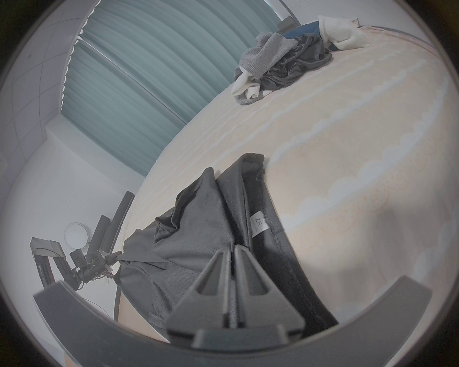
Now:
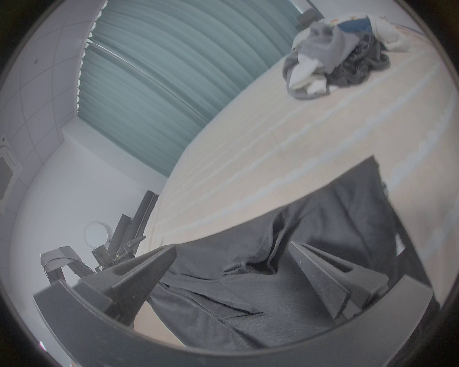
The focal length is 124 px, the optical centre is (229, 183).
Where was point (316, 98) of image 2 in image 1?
[253, 102]
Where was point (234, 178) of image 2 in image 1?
[183, 172]
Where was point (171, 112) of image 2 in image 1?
[151, 113]
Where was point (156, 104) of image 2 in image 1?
[137, 105]
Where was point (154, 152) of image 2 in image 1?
[134, 152]
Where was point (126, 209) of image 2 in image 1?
[105, 209]
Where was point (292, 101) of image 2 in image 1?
[238, 106]
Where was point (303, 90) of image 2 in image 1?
[244, 96]
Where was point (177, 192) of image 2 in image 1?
[148, 189]
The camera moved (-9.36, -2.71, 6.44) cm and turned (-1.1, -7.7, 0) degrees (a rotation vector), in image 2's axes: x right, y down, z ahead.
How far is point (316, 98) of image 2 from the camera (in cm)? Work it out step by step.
In image 1: (253, 102)
Lens distortion: too large to triangulate
Depth by eye ≈ 20.4 cm
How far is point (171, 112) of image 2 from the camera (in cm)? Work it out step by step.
In image 1: (151, 113)
Lens distortion: too large to triangulate
Depth by eye ≈ 145.3 cm
